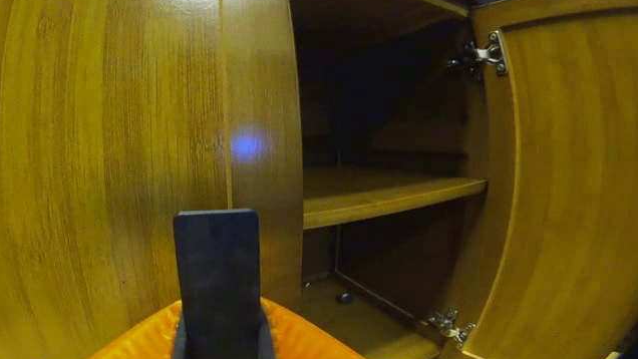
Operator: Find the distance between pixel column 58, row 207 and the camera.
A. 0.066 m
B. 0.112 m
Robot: B
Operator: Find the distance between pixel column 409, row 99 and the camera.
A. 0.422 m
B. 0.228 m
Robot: A
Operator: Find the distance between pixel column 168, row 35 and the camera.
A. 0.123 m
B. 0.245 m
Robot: A
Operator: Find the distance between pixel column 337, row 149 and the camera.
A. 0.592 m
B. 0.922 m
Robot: A
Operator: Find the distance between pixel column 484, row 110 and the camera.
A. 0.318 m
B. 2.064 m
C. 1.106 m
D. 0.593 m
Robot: A
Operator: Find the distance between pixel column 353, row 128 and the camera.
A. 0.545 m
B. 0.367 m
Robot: A
